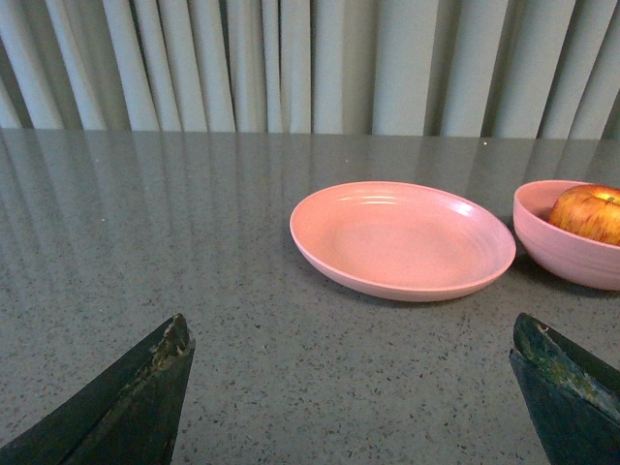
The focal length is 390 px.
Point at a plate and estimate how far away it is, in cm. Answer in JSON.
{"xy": [402, 237], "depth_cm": 37.0}
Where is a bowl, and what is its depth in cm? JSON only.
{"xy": [568, 255], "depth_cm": 28.0}
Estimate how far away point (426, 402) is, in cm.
21.6
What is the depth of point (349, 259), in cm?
33.7
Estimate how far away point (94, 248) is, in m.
0.353
